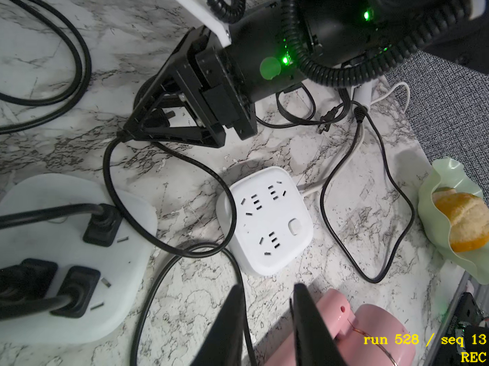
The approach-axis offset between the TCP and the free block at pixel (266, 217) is 0.131 m.
